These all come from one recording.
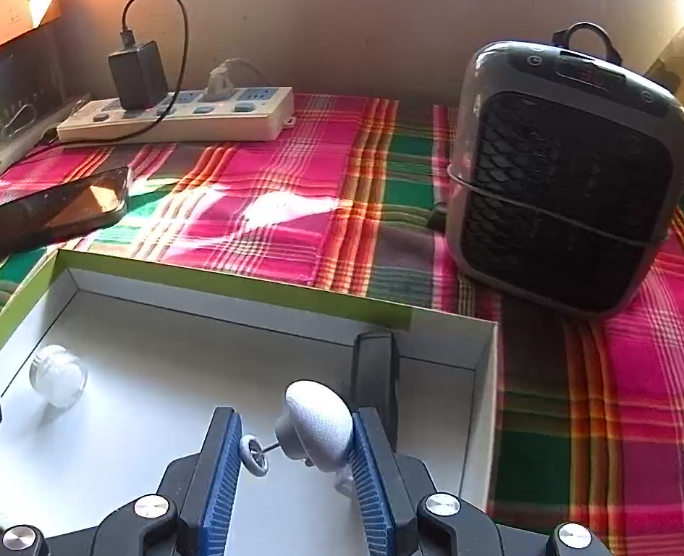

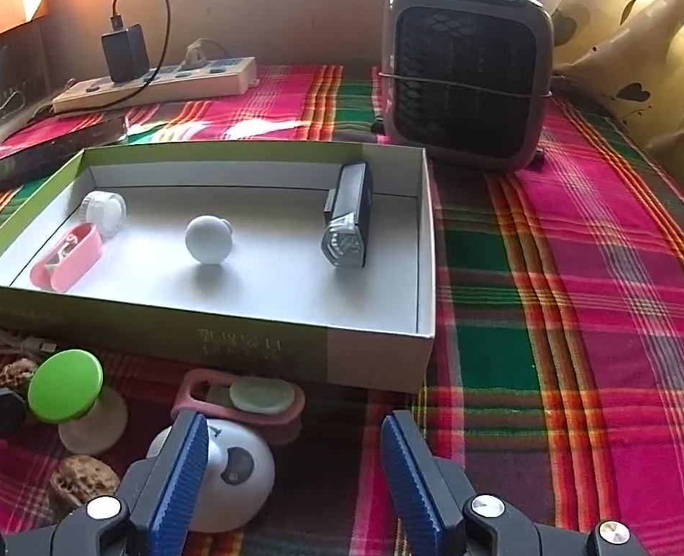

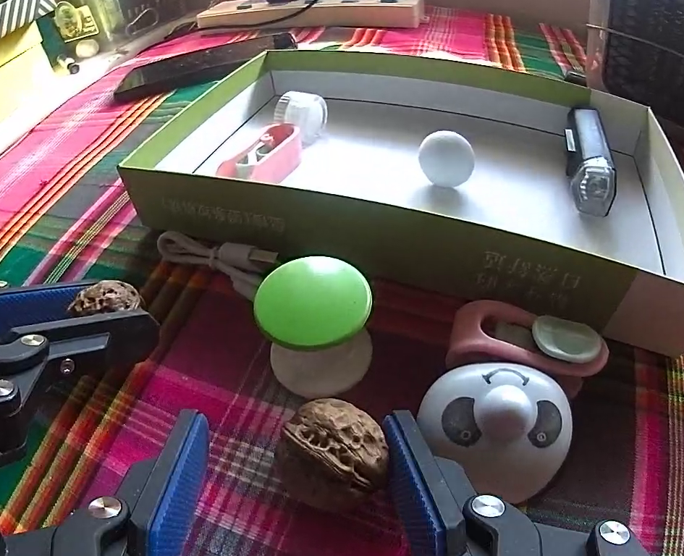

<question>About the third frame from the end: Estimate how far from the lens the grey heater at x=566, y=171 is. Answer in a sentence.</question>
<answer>The grey heater at x=566, y=171 appears at a camera distance of 7.0 inches.</answer>
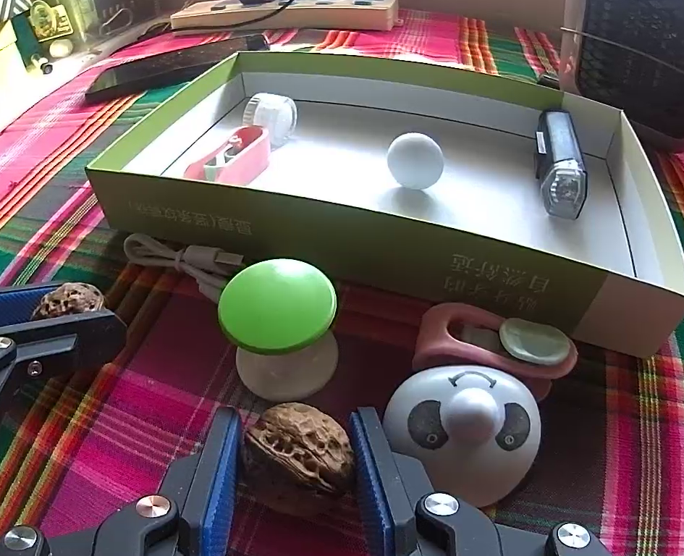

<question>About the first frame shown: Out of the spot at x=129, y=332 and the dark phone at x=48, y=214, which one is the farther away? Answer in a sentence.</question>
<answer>In terms of distance to the camera, between the spot at x=129, y=332 and the dark phone at x=48, y=214 the larger belongs to the dark phone at x=48, y=214.</answer>
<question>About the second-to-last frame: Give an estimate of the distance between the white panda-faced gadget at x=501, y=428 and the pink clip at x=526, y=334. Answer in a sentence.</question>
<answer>From the white panda-faced gadget at x=501, y=428 to the pink clip at x=526, y=334 it is 1.3 inches.</answer>
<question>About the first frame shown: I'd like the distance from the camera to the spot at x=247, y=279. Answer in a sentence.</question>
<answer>The spot at x=247, y=279 lies at roughly 7.9 inches from the camera.</answer>
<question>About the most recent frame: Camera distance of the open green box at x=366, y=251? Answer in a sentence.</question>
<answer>Along the camera's viewing axis, the open green box at x=366, y=251 is 5.9 inches out.</answer>
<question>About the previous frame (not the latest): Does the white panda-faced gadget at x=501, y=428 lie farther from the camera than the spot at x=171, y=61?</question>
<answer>No</answer>
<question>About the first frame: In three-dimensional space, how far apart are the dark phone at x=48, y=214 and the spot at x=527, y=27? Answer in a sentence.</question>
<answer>The 3D distance between the dark phone at x=48, y=214 and the spot at x=527, y=27 comes to 18.8 inches.</answer>
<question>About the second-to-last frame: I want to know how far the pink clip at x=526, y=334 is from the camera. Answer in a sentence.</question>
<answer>The pink clip at x=526, y=334 is at a depth of 4.9 inches.</answer>
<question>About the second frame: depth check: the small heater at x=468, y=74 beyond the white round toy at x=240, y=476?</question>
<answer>Yes</answer>
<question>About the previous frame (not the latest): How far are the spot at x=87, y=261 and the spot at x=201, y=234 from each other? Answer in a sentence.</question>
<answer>The spot at x=87, y=261 and the spot at x=201, y=234 are 2.4 inches apart.</answer>
